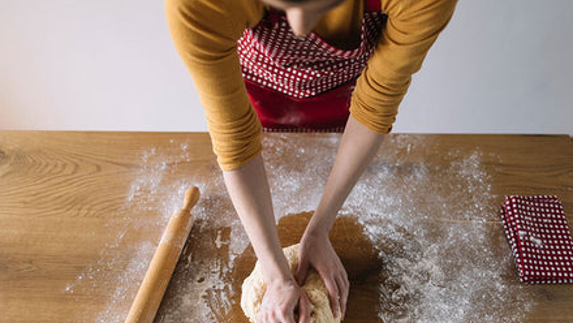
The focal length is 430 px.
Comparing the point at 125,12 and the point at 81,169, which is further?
the point at 125,12

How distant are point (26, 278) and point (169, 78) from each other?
3.66ft

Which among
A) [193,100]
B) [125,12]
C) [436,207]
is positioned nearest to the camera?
[436,207]

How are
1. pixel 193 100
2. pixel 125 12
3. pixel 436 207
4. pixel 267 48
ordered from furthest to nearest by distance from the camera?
1. pixel 193 100
2. pixel 125 12
3. pixel 436 207
4. pixel 267 48

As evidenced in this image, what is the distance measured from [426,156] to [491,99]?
3.19 ft

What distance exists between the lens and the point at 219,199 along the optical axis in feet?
4.00

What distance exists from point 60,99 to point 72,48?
36 cm

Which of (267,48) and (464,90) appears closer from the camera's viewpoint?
(267,48)

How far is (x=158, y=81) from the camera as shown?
2.02 m

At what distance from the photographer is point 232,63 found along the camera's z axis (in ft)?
2.61

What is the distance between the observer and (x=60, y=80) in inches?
81.3

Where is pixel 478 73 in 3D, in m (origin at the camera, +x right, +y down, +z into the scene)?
(0.86, -0.39, 1.89)

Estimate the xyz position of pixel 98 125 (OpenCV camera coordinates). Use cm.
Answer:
(-97, -18, 231)

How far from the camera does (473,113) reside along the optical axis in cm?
209

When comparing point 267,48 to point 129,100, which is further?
point 129,100

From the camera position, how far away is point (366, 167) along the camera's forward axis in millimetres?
1119

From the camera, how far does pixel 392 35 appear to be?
85cm

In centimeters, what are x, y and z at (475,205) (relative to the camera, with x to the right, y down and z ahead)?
(53, 12, 117)

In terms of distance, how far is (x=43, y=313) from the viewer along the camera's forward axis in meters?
1.06

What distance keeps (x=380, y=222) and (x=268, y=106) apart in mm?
475

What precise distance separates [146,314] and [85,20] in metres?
1.30

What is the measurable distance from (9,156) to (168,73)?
80 cm

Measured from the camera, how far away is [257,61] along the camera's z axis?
109cm
